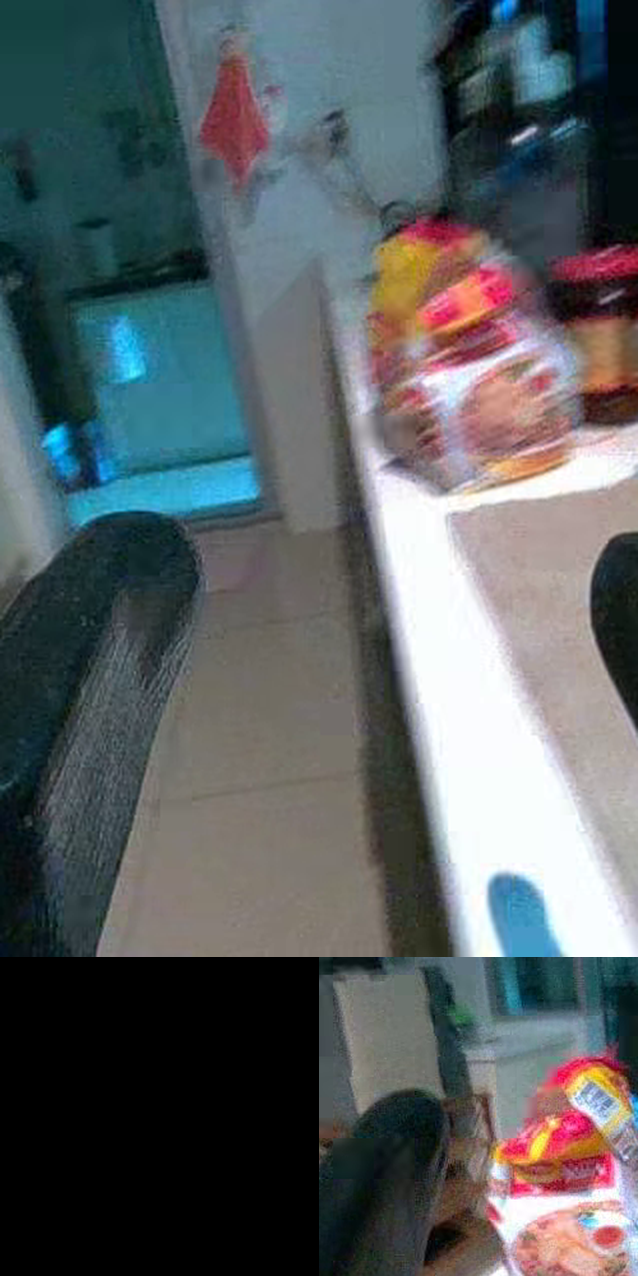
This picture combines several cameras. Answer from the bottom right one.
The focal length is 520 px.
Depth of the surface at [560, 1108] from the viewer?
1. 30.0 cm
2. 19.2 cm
1. 30.0 cm
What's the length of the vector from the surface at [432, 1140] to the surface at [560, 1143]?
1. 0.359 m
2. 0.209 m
2. 0.209 m
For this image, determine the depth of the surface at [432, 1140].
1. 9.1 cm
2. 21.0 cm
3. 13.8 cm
1. 9.1 cm
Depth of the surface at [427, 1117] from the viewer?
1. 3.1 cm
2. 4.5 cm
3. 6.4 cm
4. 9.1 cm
4. 9.1 cm
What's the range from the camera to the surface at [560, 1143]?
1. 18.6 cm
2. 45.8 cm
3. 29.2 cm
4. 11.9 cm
3. 29.2 cm
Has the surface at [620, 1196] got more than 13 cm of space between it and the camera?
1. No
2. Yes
2. Yes
